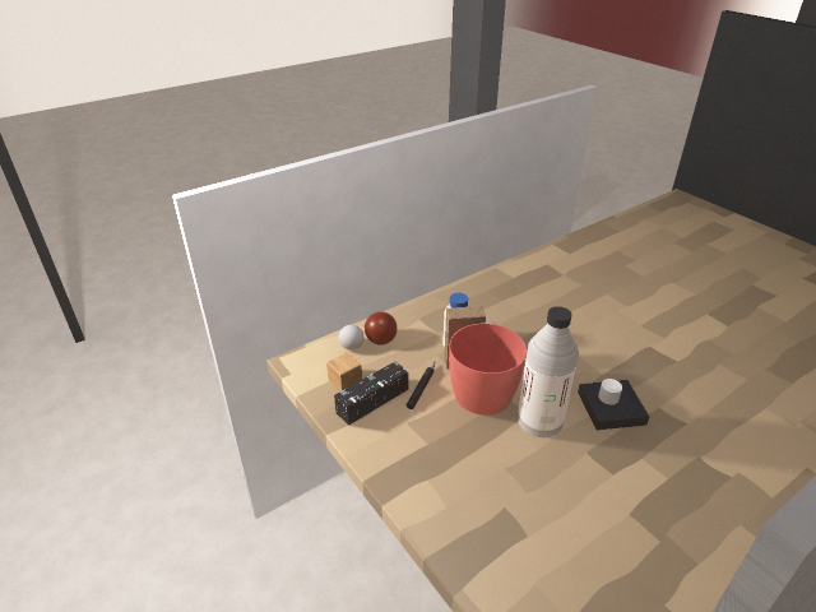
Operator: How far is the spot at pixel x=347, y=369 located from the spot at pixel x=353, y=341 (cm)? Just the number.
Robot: 7.9
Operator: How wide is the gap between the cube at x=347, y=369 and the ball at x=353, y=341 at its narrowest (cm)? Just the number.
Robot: 3.4
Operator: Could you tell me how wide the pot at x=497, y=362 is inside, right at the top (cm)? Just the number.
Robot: 10.9
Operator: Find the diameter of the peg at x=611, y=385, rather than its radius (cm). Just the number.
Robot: 3.0
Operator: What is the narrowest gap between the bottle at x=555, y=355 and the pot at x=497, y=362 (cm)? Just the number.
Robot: 0.6
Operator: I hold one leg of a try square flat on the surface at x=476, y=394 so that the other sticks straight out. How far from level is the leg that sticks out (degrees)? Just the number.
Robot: 7
